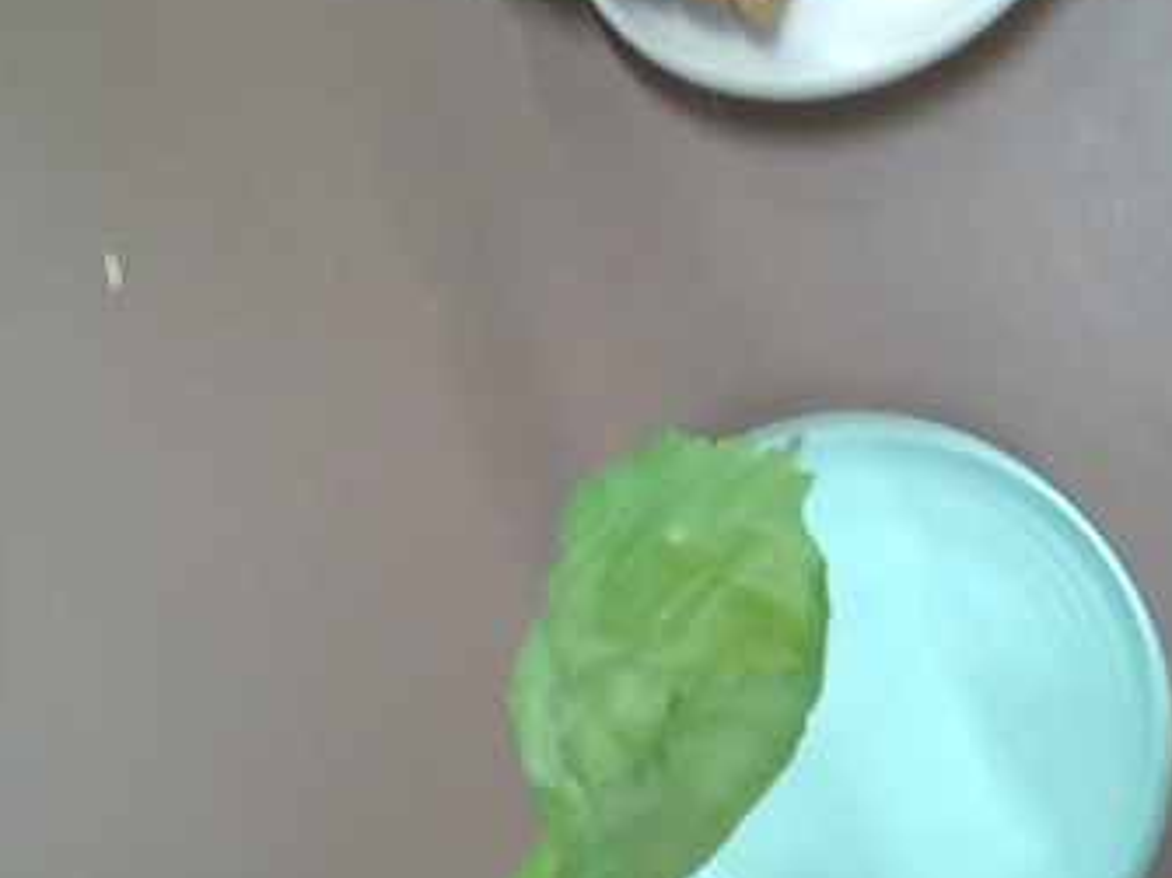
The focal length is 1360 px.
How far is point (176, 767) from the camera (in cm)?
55.9
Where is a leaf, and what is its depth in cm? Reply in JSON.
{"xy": [669, 666], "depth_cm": 14.9}
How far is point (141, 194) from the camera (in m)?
0.580
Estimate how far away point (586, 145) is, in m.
0.516
